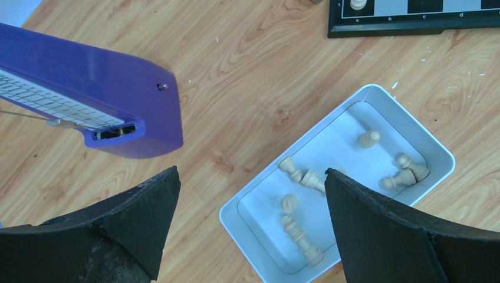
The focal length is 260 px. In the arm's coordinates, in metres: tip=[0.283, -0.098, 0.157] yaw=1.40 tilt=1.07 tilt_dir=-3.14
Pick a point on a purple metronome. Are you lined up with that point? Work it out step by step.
Purple metronome: at (101, 92)
Where the gripper would land if lowered vertically: (289, 179)
Offset right in the picture ~ -0.148 m
Offset up in the picture ~ 0.072 m
Picture right, in the arm's axes = (cos(yaw), sin(yaw)) = (cos(1.40), sin(1.40)) = (0.170, 0.985)
Picture up, in the arm's axes = (-sin(yaw), cos(yaw)) = (-0.985, 0.170)
Move = offset right * picture right + offset up * picture up = -0.148 * (0.170, 0.985) + 0.072 * (-0.985, 0.170) = (-0.096, -0.134) m
Goal = tip + move = (0.283, -0.098) + (-0.096, -0.134) = (0.187, -0.232) m
Distance to move = sqrt((-0.096)**2 + (-0.134)**2) = 0.165 m
Lined up (within 0.02 m)? 0.165 >= 0.02, so no
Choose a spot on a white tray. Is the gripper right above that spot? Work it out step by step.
White tray: at (327, 147)
Where the gripper would land if lowered vertically: (289, 179)
Offset right in the picture ~ 0.042 m
Offset up in the picture ~ 0.035 m
Picture right, in the arm's axes = (cos(yaw), sin(yaw)) = (cos(1.40), sin(1.40)) = (0.170, 0.985)
Picture up, in the arm's axes = (-sin(yaw), cos(yaw)) = (-0.985, 0.170)
Move = offset right * picture right + offset up * picture up = 0.042 * (0.170, 0.985) + 0.035 * (-0.985, 0.170) = (-0.027, 0.047) m
Goal = tip + move = (0.283, -0.098) + (-0.027, 0.047) = (0.256, -0.051) m
Distance to move = sqrt((-0.027)**2 + 0.047**2) = 0.054 m
Lined up (within 0.02 m)? 0.054 >= 0.02, so no
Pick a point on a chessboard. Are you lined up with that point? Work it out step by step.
Chessboard: at (379, 17)
Where the gripper would land if lowered vertically: (289, 179)
Offset right in the picture ~ 0.099 m
Offset up in the picture ~ 0.168 m
Picture right, in the arm's axes = (cos(yaw), sin(yaw)) = (cos(1.40), sin(1.40)) = (0.170, 0.985)
Picture up, in the arm's axes = (-sin(yaw), cos(yaw)) = (-0.985, 0.170)
Move = offset right * picture right + offset up * picture up = 0.099 * (0.170, 0.985) + 0.168 * (-0.985, 0.170) = (-0.149, 0.126) m
Goal = tip + move = (0.283, -0.098) + (-0.149, 0.126) = (0.134, 0.028) m
Distance to move = sqrt((-0.149)**2 + 0.126**2) = 0.195 m
Lined up (within 0.02 m)? 0.195 >= 0.02, so no
